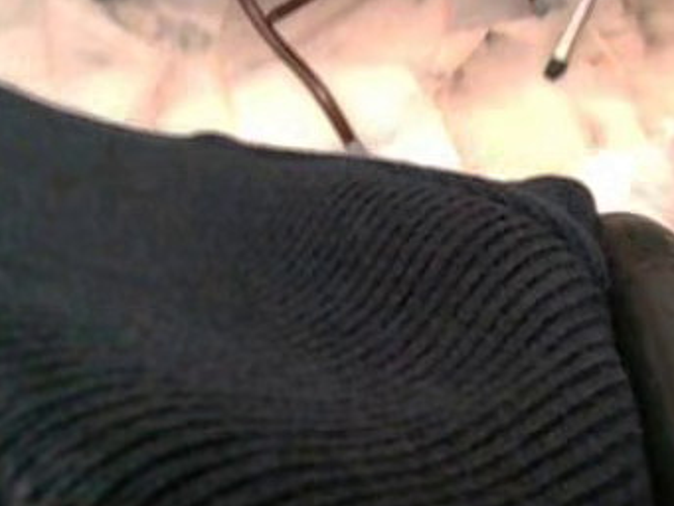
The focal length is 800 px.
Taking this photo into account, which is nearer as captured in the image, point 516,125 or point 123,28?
point 516,125

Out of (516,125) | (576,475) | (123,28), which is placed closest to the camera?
(576,475)

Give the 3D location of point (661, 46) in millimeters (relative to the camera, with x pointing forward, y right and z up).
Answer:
(1149, 483, 308)

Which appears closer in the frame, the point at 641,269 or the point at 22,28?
the point at 641,269

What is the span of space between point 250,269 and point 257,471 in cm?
1.8

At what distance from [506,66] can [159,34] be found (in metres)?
0.525

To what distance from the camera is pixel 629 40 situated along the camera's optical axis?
1164 mm

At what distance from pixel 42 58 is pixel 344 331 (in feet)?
4.228

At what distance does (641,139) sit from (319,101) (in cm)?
43.2

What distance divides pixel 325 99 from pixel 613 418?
3.325ft

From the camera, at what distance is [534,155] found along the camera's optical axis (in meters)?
1.041

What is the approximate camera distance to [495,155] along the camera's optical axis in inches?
41.23

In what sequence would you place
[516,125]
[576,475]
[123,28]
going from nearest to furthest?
[576,475] < [516,125] < [123,28]

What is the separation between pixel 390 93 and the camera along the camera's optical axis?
1.135 meters

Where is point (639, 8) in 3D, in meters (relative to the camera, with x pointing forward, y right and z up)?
(1.207, 0.471, 0.381)

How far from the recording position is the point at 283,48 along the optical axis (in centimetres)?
106.1

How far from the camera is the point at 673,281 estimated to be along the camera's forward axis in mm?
68

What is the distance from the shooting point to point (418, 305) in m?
0.066

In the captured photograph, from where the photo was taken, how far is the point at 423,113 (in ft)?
3.625

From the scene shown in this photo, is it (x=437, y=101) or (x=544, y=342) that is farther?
(x=437, y=101)

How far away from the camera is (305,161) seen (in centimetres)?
8.7

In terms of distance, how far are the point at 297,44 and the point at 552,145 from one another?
0.417 m

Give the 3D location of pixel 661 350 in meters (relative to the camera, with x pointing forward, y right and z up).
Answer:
(0.061, 0.026, -0.008)
